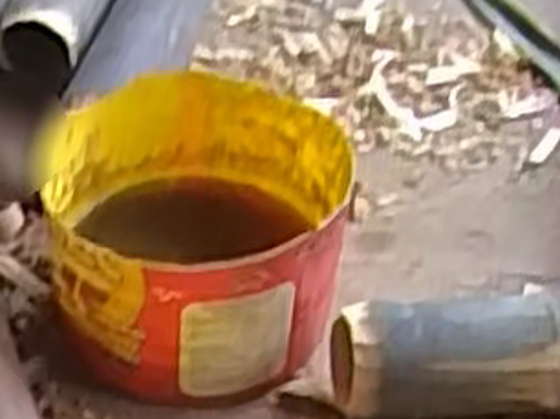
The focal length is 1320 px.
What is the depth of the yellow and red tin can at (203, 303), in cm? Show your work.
Edge pixels: (195, 68), (195, 405)
Physical size: about 17.3 cm
Apparent size = 405 - 68 = 337 px
Distance = focal length * physical size / apparent size = 1320 * 17.3 / 337 = 67.8 cm
